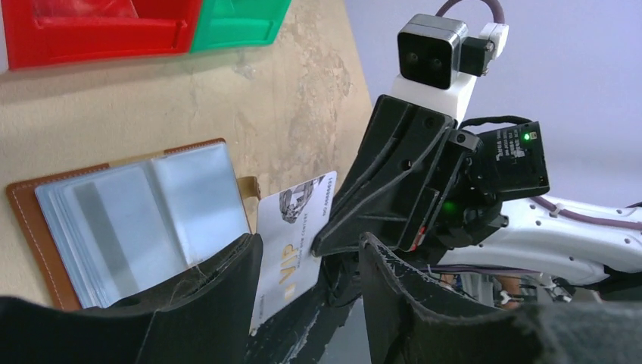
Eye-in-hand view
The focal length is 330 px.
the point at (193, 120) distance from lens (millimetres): 298
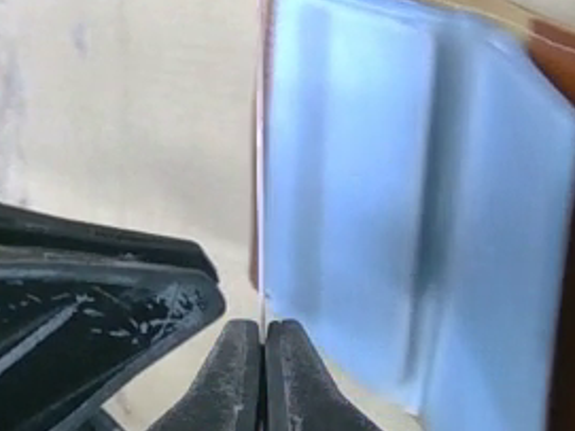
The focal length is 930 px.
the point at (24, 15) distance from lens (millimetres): 470
